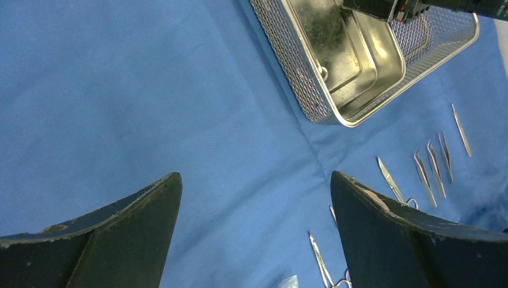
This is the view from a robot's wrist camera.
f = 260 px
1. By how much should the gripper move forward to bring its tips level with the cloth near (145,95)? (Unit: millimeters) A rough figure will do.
~132 mm
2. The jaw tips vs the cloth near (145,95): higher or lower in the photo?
lower
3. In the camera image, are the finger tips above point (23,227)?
yes
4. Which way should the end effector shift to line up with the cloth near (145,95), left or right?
left
